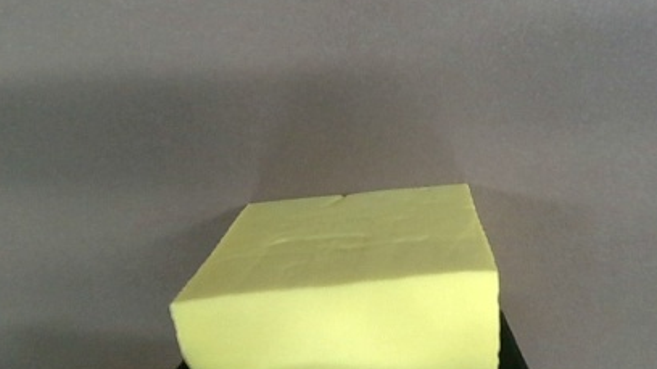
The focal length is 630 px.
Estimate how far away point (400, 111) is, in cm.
17.1
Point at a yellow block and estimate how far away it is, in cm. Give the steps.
Pixel: (338, 316)
Edge pixels: (182, 350), (496, 337)
Apparent size = √((496 - 182)² + (350 - 337)²) = 314 px
True size ≈ 6.0 cm
Depth = focal length · true size / apparent size = 630 · 6.0 / 314 = 12.0 cm
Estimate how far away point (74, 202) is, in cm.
17.6
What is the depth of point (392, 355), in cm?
11.7
